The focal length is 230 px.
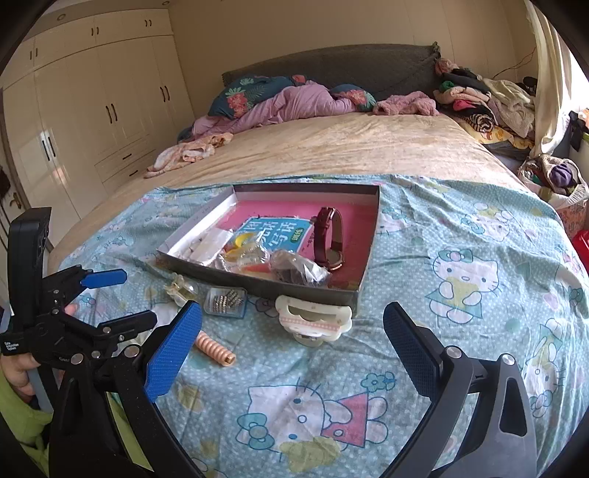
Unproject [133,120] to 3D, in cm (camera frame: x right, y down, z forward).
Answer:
(-170.4, -130.3, 171.5)

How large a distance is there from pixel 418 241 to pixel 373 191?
0.121 metres

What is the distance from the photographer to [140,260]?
33.7 centimetres

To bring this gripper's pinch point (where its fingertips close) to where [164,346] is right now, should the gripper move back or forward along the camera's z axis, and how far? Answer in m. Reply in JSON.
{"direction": "back", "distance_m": 0.058}

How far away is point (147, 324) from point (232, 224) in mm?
268

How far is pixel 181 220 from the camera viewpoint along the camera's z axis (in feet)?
1.460

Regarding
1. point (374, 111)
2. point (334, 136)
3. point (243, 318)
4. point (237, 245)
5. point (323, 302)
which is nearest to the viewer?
point (323, 302)

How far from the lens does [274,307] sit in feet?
0.788

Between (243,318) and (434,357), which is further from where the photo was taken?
(243,318)

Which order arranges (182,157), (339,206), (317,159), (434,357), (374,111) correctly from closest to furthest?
(434,357) < (339,206) < (317,159) < (182,157) < (374,111)

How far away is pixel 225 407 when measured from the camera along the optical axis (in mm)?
156

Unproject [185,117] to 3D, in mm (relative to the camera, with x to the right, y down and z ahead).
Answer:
(-1406, -1630, 2397)

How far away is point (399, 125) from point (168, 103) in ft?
8.621

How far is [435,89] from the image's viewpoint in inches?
49.67

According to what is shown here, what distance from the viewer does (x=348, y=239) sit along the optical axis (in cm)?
30.3

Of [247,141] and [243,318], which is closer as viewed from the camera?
[243,318]

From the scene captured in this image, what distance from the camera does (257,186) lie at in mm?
440

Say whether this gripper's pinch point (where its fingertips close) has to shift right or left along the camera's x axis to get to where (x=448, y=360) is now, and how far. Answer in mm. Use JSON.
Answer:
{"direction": "right", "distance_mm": 54}

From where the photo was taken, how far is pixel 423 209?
12.83 inches

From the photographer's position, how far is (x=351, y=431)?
0.409 ft

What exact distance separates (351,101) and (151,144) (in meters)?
2.140

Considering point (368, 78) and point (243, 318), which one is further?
point (368, 78)

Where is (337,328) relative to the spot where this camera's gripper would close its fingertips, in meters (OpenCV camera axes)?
(0.038, 0.040, 0.055)

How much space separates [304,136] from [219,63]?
7.083 ft

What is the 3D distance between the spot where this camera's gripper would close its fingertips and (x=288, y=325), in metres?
0.082

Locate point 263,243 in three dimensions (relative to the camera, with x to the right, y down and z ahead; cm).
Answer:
(-4.2, 0.3, 32.9)

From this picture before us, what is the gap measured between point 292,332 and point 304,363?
33 millimetres
